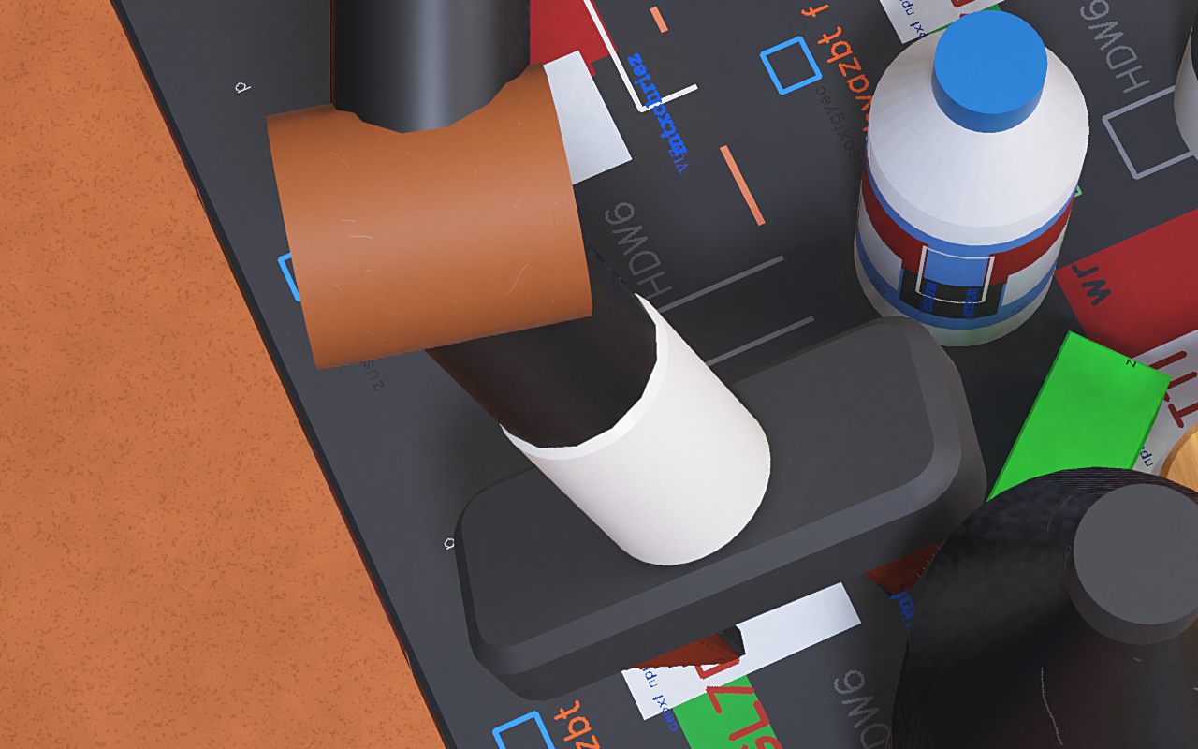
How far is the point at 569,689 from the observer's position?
36.49 inches

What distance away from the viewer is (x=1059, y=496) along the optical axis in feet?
2.696

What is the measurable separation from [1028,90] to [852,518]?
0.151m

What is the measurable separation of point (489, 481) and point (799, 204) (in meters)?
0.127

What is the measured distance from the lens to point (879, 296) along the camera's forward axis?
109.7 cm

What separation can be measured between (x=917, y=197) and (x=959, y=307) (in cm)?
6.8

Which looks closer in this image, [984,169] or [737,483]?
[737,483]

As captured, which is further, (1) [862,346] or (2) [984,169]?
(2) [984,169]

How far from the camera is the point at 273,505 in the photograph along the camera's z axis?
1915 millimetres

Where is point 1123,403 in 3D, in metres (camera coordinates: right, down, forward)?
(0.149, 0.008, 1.054)

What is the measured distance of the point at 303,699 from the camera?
6.170ft

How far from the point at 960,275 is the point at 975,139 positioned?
6.4cm

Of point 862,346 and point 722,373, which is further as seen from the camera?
point 722,373

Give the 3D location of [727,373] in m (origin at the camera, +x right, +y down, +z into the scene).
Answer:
(0.038, 0.000, 1.103)

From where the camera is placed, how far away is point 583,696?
1072 millimetres

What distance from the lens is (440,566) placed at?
108.5cm

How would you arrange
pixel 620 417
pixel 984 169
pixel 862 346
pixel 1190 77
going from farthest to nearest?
pixel 1190 77
pixel 984 169
pixel 862 346
pixel 620 417

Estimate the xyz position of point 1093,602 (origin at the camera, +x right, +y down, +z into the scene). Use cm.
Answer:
(10.1, 4.7, 75.7)

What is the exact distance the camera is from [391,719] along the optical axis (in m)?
1.876

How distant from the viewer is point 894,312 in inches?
43.18

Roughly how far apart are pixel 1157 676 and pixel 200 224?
1239 mm

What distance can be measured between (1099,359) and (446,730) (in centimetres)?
21.5

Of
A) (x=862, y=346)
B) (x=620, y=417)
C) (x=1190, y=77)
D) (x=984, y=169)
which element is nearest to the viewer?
(x=620, y=417)
